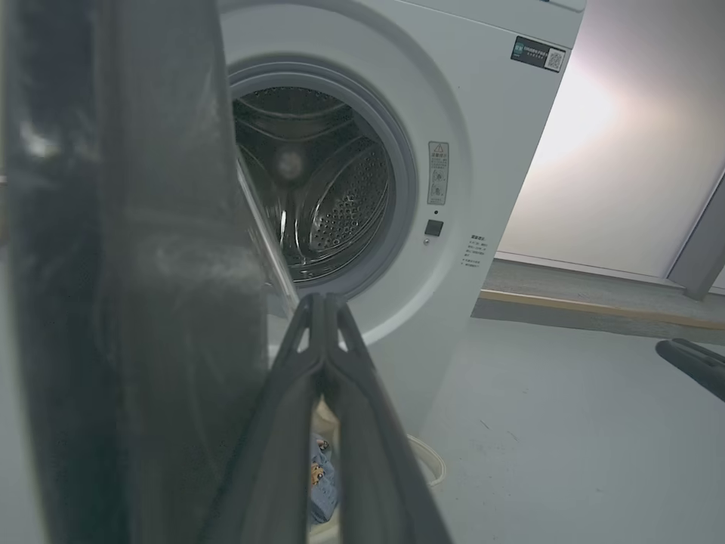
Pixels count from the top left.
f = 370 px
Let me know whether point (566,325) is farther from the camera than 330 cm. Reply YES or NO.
NO
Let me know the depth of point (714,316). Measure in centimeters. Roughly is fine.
155 cm
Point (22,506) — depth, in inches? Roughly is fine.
19 in
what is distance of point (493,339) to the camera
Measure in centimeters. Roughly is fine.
130 cm
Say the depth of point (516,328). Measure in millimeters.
1417 mm
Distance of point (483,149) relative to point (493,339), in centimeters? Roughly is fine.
94 cm
